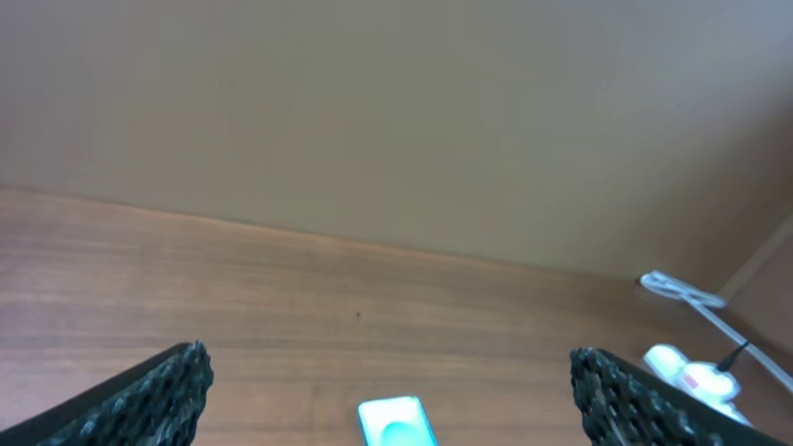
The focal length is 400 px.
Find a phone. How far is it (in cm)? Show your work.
Location: (394, 423)
Edges: (361, 421), (428, 421)
Apparent size = 428 − 361 = 67 px
Real size ≈ 6.8 cm
Distance from the camera = focal length × real size ÷ apparent size = 400 × 6.8 ÷ 67 = 40.6 cm
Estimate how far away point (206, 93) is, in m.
0.51
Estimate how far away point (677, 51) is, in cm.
58.5
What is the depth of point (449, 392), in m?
0.45
